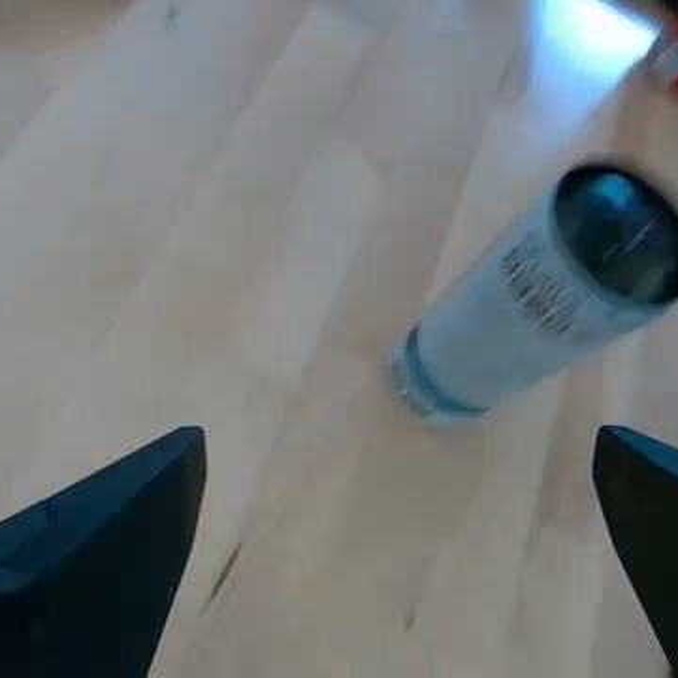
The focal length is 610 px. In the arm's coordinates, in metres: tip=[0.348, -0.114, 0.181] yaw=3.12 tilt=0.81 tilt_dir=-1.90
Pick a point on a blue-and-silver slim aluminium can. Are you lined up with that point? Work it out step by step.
Blue-and-silver slim aluminium can: at (584, 272)
Going straight down, the gripper lands at: (234, 550)
Error right in the image: about 0.079 m
Error up in the image: about 0.068 m
Image right, in the arm's axes = (cos(yaw), sin(yaw)) = (cos(3.12), sin(3.12)) = (-1.000, 0.022)
Image up, in the arm's axes = (-sin(yaw), cos(yaw)) = (-0.022, -1.000)
Move = error right * image right + error up * image up = 0.079 * (-1.000, 0.022) + 0.068 * (-0.022, -1.000) = (-0.080, -0.066) m
New position = tip + move = (0.348, -0.114) + (-0.080, -0.066) = (0.268, -0.180) m
Distance to move = sqrt((-0.080)^2 + (-0.066)^2) = 0.104 m
Lined up (within 0.02 m)? 0.104 >= 0.02, so no
